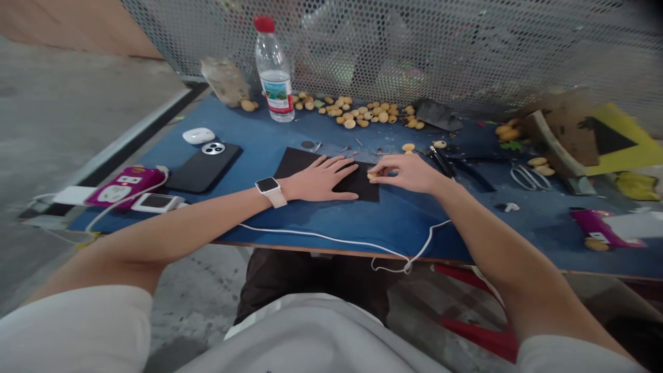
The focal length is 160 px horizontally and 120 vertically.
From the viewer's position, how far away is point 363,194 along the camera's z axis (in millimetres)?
336

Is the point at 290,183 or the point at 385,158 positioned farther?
the point at 385,158

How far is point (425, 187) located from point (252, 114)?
1.633ft

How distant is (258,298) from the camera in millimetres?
417

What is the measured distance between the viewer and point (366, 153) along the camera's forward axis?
1.326 ft

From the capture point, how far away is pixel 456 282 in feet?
3.31

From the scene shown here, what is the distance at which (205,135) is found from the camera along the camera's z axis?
366 mm

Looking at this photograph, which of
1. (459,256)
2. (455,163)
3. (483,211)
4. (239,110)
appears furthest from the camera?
(239,110)

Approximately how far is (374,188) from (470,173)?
0.878ft

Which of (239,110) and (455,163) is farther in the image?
(239,110)

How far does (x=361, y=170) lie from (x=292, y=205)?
0.18 meters

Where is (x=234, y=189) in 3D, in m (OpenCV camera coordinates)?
(-0.186, 0.002, 0.319)

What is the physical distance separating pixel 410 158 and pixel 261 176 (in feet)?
0.97

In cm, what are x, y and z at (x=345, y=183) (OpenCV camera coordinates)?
(3.6, -1.6, 34.3)

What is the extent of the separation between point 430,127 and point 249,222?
59.0 centimetres

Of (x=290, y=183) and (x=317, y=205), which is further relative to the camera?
(x=317, y=205)

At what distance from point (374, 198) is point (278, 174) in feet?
0.72

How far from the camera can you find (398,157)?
30.4 centimetres

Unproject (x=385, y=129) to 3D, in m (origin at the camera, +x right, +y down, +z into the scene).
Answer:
(0.168, -0.229, 0.470)

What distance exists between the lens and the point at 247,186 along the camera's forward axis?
0.32 metres

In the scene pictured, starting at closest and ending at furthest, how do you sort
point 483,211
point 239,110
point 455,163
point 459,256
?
point 483,211 → point 459,256 → point 455,163 → point 239,110

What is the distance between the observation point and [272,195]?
0.25 meters

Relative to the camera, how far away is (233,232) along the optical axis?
27.3 centimetres
